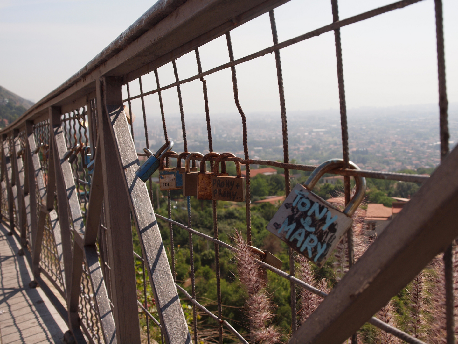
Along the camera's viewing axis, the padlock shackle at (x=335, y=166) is 12.8 inches out.
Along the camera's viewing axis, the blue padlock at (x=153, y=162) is 20.8 inches out.
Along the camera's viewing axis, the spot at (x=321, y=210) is 12.1 inches out.
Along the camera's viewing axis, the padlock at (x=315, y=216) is 12.2 inches out.
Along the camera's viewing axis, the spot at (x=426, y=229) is 10.3 inches out.
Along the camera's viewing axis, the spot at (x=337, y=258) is 14.5 inches out.
